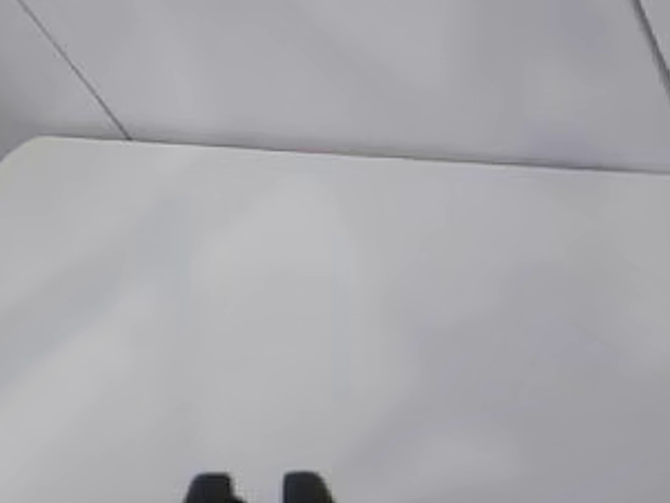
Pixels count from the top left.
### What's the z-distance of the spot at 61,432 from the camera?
Around 19.8 inches

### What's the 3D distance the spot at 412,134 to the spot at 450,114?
Around 1.3 inches

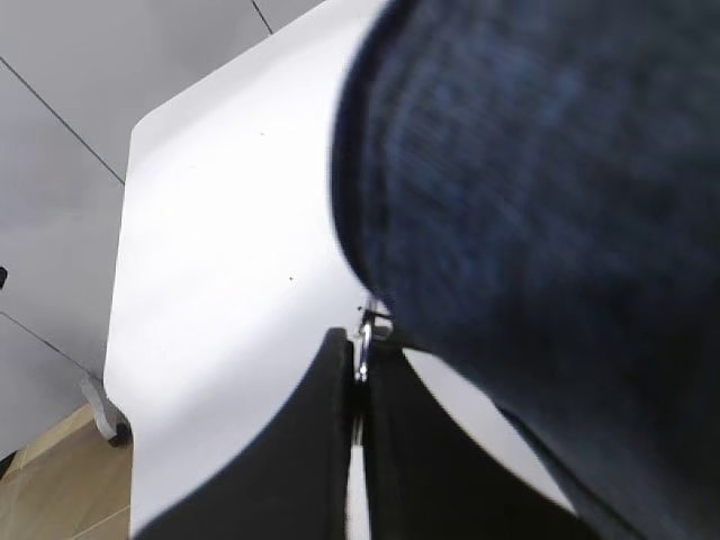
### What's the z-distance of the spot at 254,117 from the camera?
Around 19.5 inches

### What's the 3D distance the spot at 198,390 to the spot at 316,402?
Around 9.1 inches

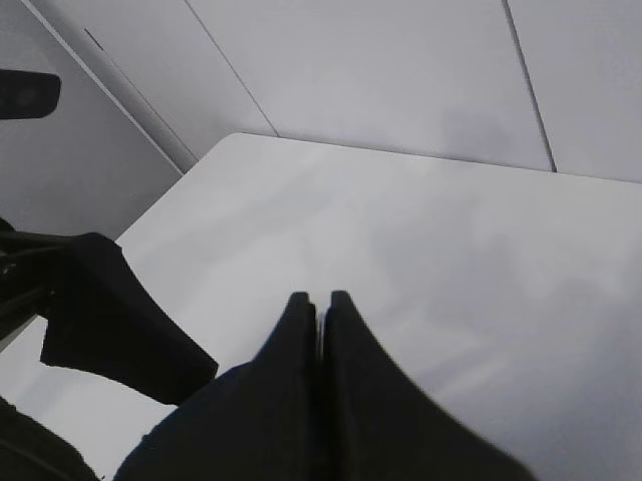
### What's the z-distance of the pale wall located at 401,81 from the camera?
Around 16.3 inches

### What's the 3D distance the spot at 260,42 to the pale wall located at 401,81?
Around 6.9 inches

